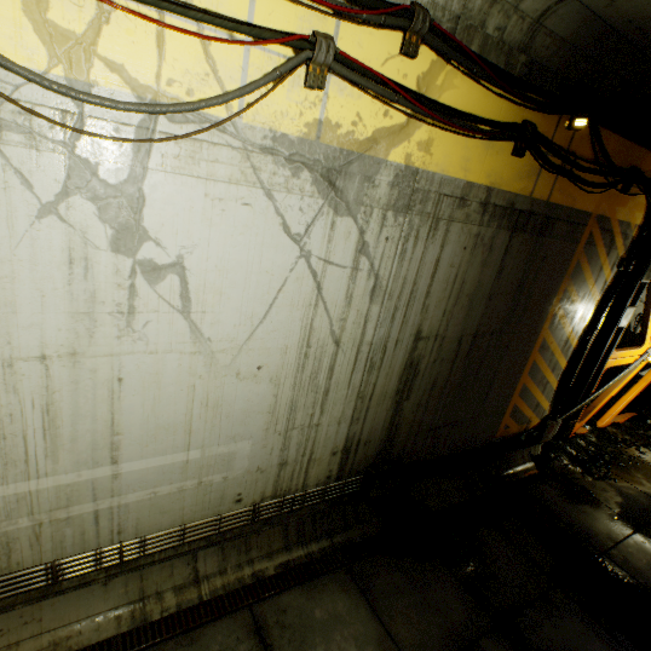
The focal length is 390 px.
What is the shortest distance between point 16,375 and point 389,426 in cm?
469

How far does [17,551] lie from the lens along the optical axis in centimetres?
358

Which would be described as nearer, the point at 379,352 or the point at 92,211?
the point at 92,211

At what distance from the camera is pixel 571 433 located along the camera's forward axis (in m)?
10.2

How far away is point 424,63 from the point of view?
12.6 ft

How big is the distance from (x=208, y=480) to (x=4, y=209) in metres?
3.38

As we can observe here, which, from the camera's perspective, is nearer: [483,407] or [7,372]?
[7,372]

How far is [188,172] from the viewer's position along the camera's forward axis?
310cm

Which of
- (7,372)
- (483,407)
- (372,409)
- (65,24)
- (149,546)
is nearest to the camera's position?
(65,24)

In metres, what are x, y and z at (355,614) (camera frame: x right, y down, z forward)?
(0.37, 3.73, 5.00)

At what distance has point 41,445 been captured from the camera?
3.32 meters

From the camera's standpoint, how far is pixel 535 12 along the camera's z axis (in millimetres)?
4148

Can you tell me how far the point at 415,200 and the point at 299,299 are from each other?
5.76 ft

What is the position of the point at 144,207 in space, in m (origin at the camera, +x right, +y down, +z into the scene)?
(-1.46, -0.95, 3.03)

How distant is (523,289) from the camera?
6358 mm

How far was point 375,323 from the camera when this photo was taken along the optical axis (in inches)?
194

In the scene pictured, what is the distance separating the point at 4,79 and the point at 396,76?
124 inches

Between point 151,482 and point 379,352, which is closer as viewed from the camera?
point 151,482

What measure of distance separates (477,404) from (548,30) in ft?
17.6

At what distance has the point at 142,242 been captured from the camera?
3.12 metres

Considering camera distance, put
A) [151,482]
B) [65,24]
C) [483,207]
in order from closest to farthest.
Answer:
[65,24] < [151,482] < [483,207]

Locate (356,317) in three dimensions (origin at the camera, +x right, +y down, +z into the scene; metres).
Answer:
(0.36, -0.10, 4.71)

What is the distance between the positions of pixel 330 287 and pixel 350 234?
61 cm
